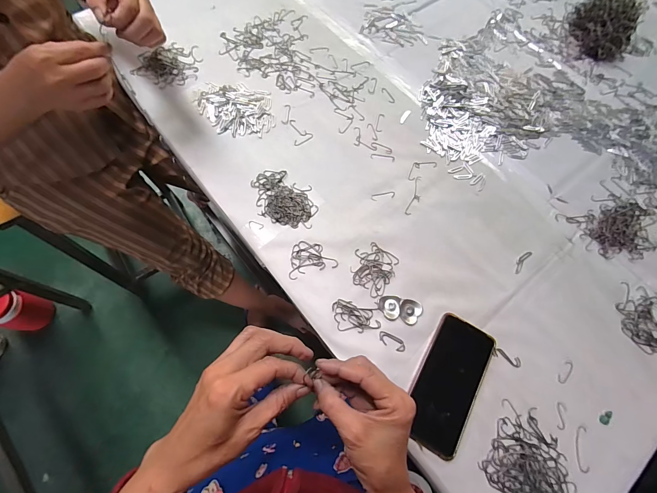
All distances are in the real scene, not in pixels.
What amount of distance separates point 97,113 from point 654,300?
3.182 feet

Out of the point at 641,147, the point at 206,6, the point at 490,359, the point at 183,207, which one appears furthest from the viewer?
the point at 183,207

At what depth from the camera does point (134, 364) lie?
1053mm

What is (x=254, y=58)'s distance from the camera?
0.634 metres

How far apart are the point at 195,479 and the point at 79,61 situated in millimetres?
460

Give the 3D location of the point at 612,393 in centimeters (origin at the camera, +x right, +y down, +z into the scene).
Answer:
(37.7, 19.5, 41.9)

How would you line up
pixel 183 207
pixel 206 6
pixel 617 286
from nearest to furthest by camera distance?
1. pixel 617 286
2. pixel 206 6
3. pixel 183 207

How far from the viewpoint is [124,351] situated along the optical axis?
3.432 feet

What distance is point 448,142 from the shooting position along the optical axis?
571 millimetres

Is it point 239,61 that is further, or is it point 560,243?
point 239,61

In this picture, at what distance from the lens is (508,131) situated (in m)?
0.584

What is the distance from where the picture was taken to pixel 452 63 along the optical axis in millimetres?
653

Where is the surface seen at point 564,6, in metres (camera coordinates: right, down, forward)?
(0.544, -0.555, 0.728)

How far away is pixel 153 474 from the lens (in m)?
0.234

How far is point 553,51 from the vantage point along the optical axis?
0.671 meters

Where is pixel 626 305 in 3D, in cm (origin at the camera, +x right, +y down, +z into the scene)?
(44.4, 8.7, 47.0)

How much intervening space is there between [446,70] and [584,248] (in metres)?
0.422

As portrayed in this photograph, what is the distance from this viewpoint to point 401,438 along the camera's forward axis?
258 mm

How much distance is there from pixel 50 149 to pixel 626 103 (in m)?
1.076

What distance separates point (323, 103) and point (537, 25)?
0.535 metres

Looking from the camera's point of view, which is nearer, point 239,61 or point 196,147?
point 196,147

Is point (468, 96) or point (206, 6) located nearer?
point (468, 96)

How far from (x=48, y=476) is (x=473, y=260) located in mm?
1358
